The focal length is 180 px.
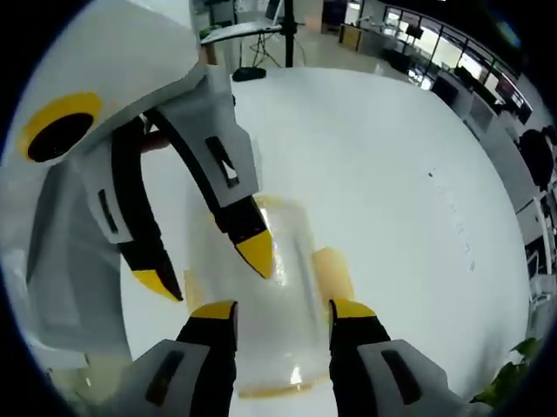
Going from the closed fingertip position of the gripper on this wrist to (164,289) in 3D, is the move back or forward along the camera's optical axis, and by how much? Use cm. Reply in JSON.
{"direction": "back", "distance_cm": 2.6}

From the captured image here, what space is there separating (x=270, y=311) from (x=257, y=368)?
0.08 m

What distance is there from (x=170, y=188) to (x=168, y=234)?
83 millimetres

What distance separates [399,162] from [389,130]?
100 mm

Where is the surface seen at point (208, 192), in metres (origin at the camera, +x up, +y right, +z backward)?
(0.011, -0.036, -0.087)

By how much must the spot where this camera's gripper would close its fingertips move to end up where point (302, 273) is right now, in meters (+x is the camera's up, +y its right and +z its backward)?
(-0.016, 0.014, -0.085)

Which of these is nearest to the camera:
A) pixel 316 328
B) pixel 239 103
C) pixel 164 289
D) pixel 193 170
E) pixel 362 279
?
pixel 193 170

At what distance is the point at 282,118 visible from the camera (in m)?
0.33

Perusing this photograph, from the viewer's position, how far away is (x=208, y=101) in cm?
6.3

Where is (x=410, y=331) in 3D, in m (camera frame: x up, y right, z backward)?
(-0.165, 0.181, -0.171)

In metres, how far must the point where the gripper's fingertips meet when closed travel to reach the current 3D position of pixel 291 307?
0.09

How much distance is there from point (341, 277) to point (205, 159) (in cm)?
18.9

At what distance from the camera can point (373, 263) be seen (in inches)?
8.52

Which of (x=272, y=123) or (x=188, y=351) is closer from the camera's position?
(x=188, y=351)

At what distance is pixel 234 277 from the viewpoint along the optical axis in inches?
8.25

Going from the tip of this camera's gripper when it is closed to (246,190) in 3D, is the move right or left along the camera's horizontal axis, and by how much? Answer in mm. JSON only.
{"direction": "left", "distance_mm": 29}

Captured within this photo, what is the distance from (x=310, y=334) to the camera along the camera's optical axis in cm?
18.1

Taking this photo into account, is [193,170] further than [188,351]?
Yes

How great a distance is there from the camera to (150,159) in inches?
11.58

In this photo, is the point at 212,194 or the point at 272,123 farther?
the point at 272,123

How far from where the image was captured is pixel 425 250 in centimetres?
22.1

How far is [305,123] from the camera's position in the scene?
12.90 inches

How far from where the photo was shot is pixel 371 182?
0.27 metres

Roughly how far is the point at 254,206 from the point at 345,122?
33.8 centimetres

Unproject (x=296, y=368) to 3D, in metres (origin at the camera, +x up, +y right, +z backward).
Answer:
(-0.184, 0.018, -0.162)

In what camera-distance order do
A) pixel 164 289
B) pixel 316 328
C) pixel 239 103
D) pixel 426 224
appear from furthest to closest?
pixel 239 103 → pixel 426 224 → pixel 316 328 → pixel 164 289

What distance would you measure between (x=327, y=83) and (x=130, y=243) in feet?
1.85
